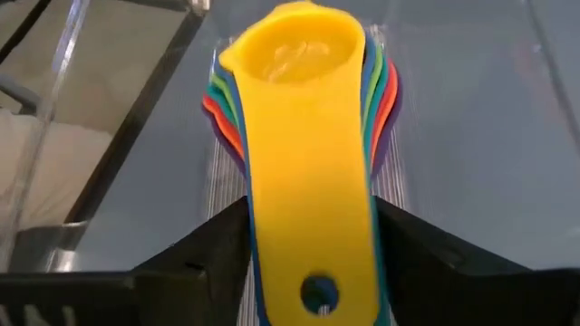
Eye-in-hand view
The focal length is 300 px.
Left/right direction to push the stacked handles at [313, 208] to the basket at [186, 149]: left.
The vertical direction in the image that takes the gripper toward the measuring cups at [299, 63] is up.
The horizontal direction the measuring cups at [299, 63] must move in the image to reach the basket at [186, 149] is left.
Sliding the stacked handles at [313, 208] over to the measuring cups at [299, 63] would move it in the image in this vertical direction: up.
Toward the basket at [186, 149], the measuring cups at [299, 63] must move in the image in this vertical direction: down.
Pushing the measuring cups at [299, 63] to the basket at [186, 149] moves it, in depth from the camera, farther
